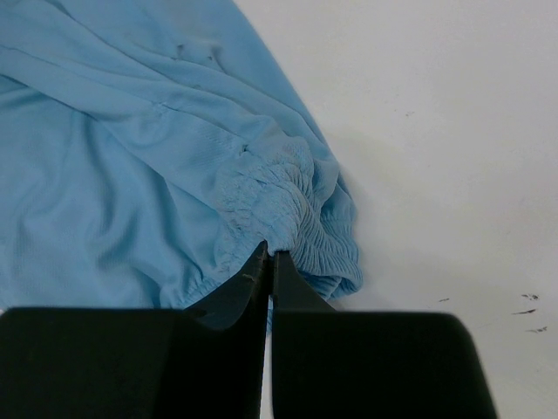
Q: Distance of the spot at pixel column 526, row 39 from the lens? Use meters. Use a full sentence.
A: From where the picture was taken, the spot at pixel column 526, row 39 is about 0.26 metres away.
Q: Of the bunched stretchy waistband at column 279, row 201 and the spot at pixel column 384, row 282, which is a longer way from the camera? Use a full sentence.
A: Looking at the bunched stretchy waistband at column 279, row 201 and the spot at pixel column 384, row 282, the one further back is the spot at pixel column 384, row 282.
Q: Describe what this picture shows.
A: A black gripper is at a piece of light blue fabric with a gathered, stretchy-looking edge, which lies on a pale surface with a few dark marks.
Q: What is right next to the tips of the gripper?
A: the gathered part of the fabric
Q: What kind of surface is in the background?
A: a plain, pale surface with a few dark marks
